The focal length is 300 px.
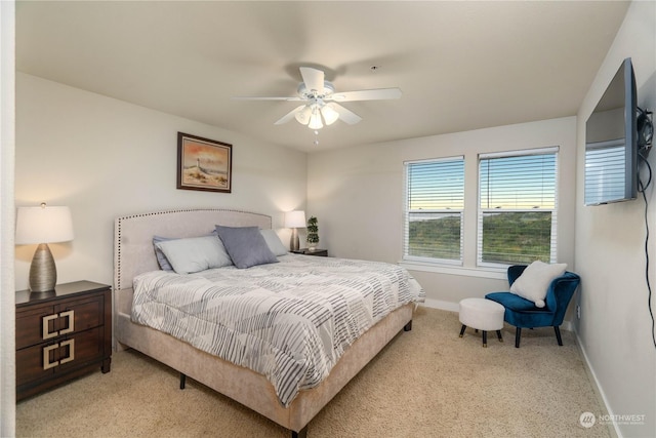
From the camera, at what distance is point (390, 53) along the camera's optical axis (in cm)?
211

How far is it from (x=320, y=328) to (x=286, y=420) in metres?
0.52

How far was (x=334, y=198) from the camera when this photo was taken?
5172mm

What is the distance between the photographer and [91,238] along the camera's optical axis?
2789 millimetres

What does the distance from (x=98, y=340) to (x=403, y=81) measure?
11.0ft

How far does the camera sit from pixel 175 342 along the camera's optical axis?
7.61 feet

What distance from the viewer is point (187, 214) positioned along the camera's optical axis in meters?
3.47

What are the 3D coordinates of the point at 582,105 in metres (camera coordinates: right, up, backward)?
(2.55, 1.14, -2.97)

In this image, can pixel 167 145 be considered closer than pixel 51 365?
No

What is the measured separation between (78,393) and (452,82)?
12.6 feet

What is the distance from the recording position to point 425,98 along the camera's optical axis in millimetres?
2912

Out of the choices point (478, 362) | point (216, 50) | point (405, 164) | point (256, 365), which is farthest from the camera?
point (405, 164)

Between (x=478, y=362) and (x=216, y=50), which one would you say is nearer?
(x=216, y=50)

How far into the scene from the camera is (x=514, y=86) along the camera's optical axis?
263 cm

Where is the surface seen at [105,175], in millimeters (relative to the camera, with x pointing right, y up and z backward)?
(-2159, 417, -2879)

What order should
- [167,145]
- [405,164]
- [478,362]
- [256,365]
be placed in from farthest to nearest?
1. [405,164]
2. [167,145]
3. [478,362]
4. [256,365]

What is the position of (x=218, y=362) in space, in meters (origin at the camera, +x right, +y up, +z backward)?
(-0.74, -0.98, -2.02)

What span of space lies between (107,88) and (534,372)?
4493mm

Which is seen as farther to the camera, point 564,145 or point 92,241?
point 564,145

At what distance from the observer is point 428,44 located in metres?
2.00

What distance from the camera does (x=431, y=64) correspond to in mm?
2252

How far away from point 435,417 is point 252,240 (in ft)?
7.96

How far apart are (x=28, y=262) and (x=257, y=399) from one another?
222 centimetres
